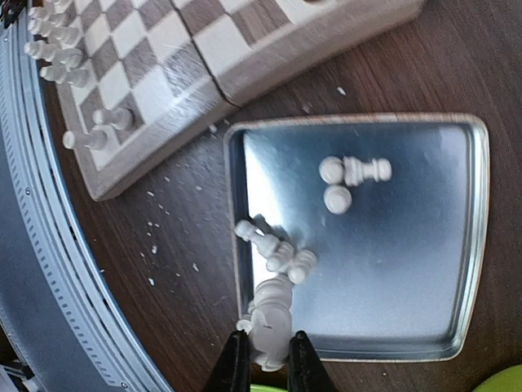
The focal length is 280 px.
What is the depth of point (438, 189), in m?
0.154
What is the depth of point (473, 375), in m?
0.157
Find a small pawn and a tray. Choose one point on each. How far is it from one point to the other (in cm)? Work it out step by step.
Small pawn: pixel (267, 242), depth ≈ 17.7 cm
Tray: pixel (388, 293), depth ≈ 17.1 cm
Offset in the image plane ≈ 9.3 cm
Depth offset = 17.7 - 17.1 = 0.6 cm
Straight-line distance = sqrt(offset in the image plane^2 + depth offset^2) = sqrt(9.3^2 + 0.6^2) = 9.3 cm
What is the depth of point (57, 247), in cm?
26.1
